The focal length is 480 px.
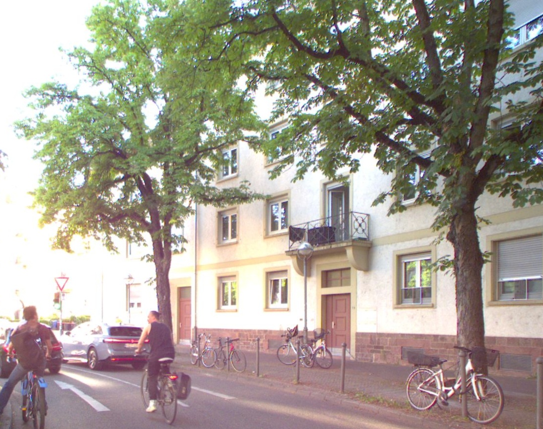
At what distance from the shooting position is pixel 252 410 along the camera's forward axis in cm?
790

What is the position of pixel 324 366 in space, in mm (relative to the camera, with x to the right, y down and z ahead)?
(1499, 4397, 14169)

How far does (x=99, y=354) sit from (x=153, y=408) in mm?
7738

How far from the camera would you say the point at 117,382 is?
1066 centimetres

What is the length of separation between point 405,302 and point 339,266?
9.29ft

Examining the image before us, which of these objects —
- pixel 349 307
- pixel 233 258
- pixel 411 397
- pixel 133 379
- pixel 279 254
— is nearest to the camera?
pixel 411 397

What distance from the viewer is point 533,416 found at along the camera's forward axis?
25.3 feet

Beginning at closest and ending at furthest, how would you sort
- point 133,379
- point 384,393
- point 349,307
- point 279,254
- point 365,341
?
point 384,393
point 133,379
point 365,341
point 349,307
point 279,254

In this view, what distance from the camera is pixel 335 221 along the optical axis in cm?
1711

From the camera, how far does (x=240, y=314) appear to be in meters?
21.3

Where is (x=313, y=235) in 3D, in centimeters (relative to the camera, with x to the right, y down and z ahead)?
(134, 79, 1790)

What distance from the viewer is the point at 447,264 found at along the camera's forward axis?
37.0 feet

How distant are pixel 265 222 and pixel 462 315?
39.5ft

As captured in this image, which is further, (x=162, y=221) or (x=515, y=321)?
(x=162, y=221)

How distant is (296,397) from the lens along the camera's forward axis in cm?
961

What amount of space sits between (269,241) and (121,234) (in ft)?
22.5

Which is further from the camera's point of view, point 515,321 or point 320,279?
point 320,279

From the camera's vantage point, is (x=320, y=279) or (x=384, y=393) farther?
(x=320, y=279)

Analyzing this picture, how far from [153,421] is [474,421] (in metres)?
4.73

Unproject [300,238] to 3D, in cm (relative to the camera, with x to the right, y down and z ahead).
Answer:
(90, 91, 1838)

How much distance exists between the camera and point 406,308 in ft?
51.1

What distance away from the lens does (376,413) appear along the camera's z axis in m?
8.18

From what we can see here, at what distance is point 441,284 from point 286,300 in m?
6.71
